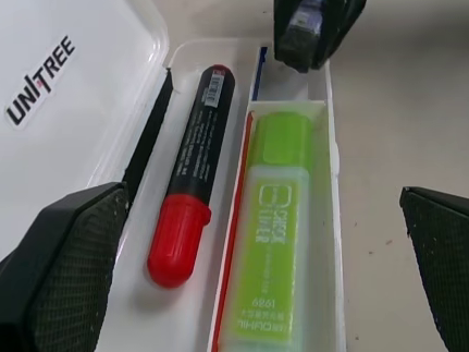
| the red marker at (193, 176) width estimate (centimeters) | 1.7 |
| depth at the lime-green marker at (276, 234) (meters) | 0.150 |
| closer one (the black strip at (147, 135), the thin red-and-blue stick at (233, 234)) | thin red-and-blue stick |
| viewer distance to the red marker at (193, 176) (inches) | 6.9 |
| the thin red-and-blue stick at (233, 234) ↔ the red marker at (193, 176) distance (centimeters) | 3.1 |
